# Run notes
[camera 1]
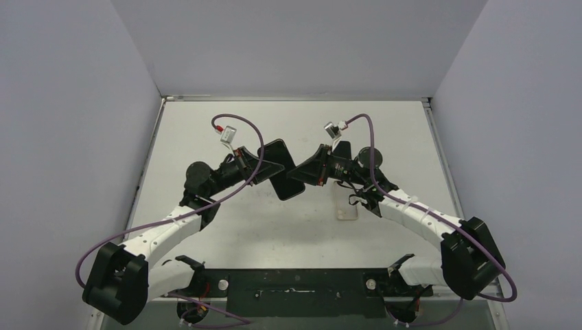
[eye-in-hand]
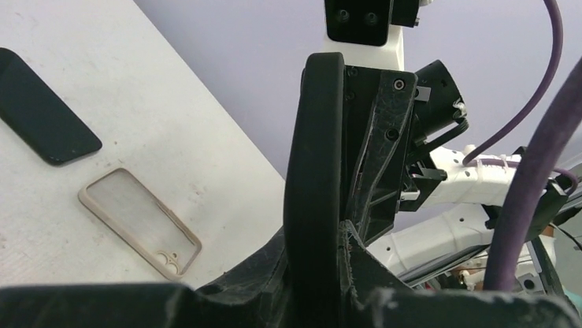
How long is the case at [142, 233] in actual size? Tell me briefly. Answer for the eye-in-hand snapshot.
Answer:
close to 150 mm
